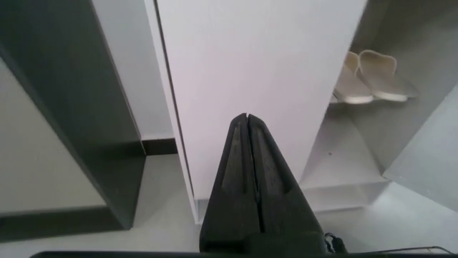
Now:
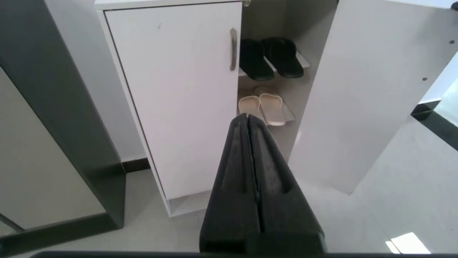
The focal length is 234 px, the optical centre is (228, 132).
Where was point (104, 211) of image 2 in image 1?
[104, 203]
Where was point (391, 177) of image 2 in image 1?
out of view
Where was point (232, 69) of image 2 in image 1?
out of view
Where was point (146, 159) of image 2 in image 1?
[175, 141]
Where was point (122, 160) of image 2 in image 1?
[142, 137]
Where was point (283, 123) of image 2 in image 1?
[403, 98]
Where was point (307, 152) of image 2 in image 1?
[437, 153]
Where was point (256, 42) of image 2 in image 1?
out of view
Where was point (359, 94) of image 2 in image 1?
out of view
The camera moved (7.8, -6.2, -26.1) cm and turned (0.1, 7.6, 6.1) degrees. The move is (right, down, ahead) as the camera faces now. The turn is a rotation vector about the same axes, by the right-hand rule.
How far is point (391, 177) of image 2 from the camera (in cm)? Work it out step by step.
In image 1: out of view, so can't triangulate
Depth ≈ 97.0 cm
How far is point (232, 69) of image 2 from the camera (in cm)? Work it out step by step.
In image 1: out of view, so can't triangulate
Depth ≈ 48.9 cm
